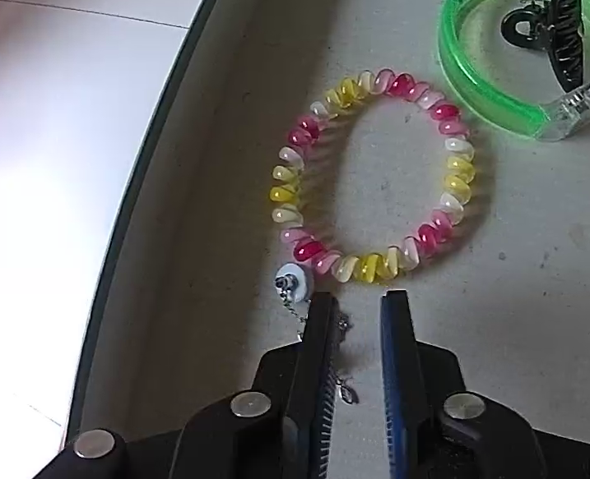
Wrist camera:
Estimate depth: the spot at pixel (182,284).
approximately 16.8 cm
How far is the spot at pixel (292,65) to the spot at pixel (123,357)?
approximately 11.9 cm
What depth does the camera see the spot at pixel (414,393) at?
approximately 8.5 cm
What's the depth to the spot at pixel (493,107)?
approximately 15.7 cm
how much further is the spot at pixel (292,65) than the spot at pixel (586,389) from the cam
approximately 4.2 cm
